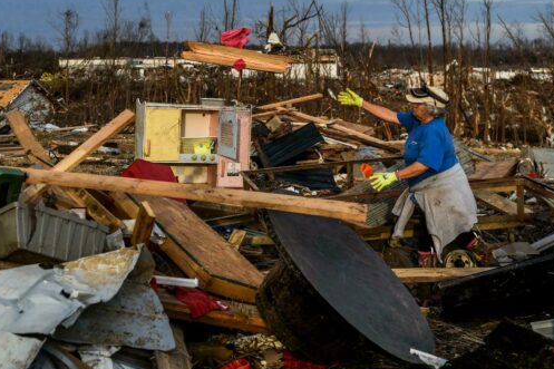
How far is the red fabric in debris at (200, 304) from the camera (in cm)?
521.9
